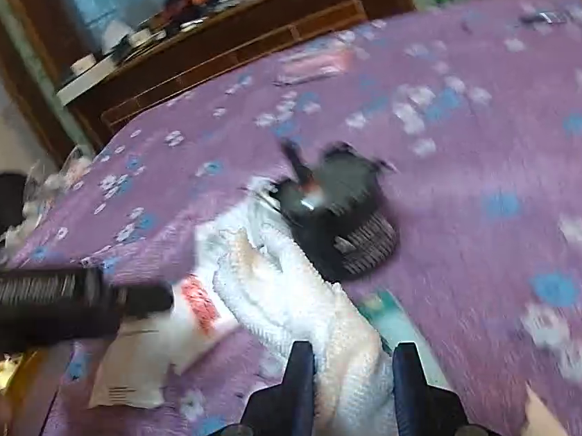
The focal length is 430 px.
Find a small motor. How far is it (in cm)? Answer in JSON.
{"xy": [333, 208], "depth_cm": 21.3}
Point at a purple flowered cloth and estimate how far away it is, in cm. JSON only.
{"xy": [483, 107], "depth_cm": 34.0}
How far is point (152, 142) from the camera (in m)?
0.60
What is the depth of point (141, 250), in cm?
34.6
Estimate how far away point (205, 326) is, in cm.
24.2
